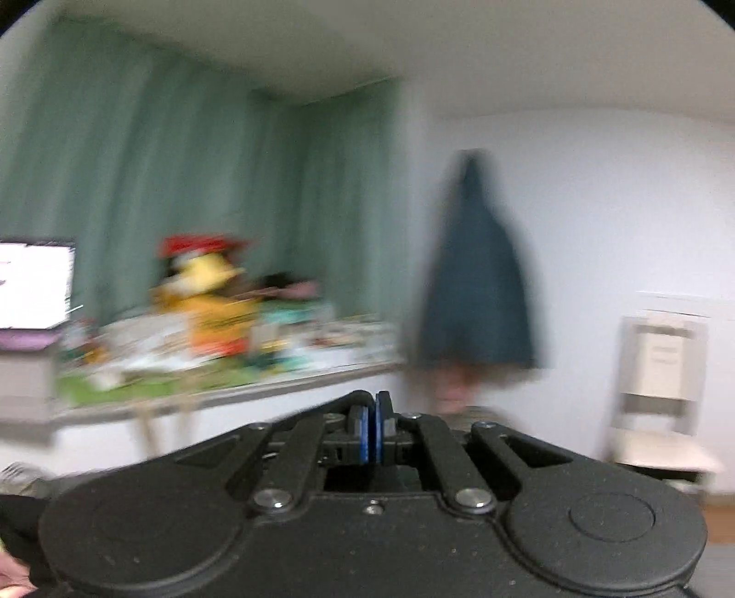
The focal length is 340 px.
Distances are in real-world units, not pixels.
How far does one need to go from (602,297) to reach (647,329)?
0.888ft

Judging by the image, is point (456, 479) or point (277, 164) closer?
point (456, 479)

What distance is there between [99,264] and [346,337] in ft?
3.215

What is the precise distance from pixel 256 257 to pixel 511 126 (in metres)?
1.454

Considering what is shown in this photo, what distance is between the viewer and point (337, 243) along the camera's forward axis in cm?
145.7

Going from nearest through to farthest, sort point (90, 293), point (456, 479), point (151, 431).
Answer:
point (456, 479)
point (151, 431)
point (90, 293)

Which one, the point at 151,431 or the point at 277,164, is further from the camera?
the point at 277,164

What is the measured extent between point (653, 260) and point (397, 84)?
4.709ft

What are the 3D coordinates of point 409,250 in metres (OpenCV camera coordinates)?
(0.168, -0.288, 1.461)

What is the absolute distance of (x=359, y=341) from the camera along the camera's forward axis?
1.321m

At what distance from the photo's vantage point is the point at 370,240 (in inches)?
53.83

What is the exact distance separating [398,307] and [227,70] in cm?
140.8

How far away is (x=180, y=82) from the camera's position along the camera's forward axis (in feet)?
3.325

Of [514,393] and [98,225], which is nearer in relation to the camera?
[98,225]

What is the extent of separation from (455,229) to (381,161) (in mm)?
433

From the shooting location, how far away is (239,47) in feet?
3.436

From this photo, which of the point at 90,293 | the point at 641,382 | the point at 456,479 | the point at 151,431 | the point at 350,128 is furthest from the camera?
the point at 350,128

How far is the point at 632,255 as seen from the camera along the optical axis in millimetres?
1193

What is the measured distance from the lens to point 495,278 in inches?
50.17

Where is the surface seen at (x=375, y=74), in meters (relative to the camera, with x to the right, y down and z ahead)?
(0.024, -1.127, 1.284)

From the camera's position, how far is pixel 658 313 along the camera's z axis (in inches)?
44.18

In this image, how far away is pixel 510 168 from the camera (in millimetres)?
1482

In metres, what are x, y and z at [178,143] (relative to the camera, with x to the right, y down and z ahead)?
(-0.783, -0.702, 1.085)
